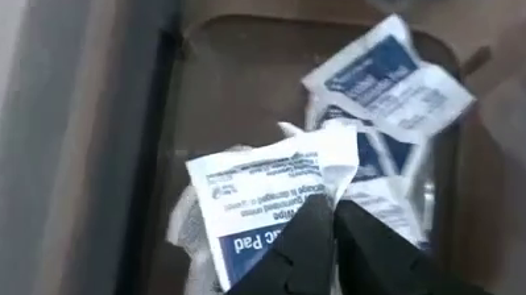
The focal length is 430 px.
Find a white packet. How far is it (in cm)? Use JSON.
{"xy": [397, 91], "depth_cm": 17.1}
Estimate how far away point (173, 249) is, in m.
0.17
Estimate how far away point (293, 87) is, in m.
0.18
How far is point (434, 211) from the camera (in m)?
0.17
